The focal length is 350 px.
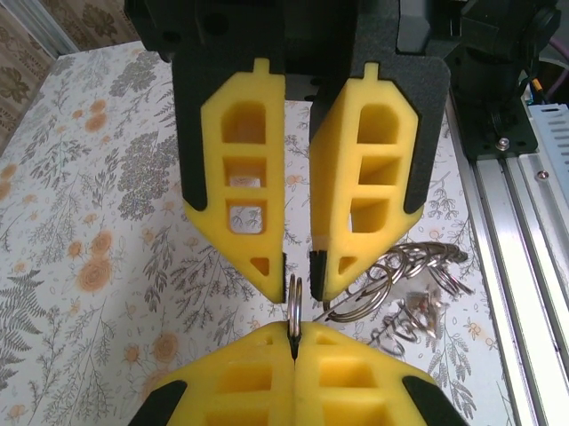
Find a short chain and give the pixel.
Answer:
[419, 261]

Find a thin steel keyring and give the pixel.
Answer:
[294,297]

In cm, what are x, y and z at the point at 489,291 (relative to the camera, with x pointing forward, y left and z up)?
(31.6, -18.6, -7.2)

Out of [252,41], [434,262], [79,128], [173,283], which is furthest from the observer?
[79,128]

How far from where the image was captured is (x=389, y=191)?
0.303 ft

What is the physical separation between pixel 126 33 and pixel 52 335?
625mm

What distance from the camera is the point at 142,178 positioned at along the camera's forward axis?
483 mm

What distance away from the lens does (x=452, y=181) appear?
0.378m

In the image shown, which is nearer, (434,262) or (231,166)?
(231,166)

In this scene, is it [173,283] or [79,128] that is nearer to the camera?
[173,283]

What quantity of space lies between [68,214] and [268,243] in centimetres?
49.3

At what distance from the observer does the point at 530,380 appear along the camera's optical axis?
0.277 meters

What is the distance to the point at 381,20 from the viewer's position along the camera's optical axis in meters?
0.081

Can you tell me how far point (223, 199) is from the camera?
8.8 centimetres

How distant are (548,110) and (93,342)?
22.73 inches

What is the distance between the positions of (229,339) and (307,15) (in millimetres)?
318

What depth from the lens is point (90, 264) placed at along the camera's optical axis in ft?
1.407

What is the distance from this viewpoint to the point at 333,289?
0.099 meters

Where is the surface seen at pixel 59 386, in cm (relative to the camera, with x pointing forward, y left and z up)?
(36.0, 24.0, -18.2)
